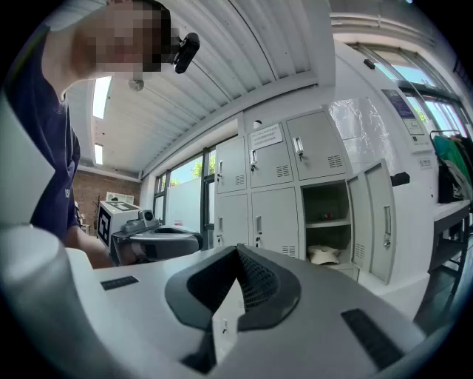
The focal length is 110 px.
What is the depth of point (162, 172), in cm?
312.1
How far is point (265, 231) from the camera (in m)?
0.604
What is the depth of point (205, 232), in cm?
177.0
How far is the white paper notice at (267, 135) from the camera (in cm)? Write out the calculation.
Real size ~ 21.5 cm
Endpoints: (250, 141), (281, 132)
Size in pixels = sqrt((281 - 250)**2 + (141 - 132)**2) = 32 px
Depth = focal length * real size / size in pixels = 110 * 21.5 / 32 = 73.9 cm
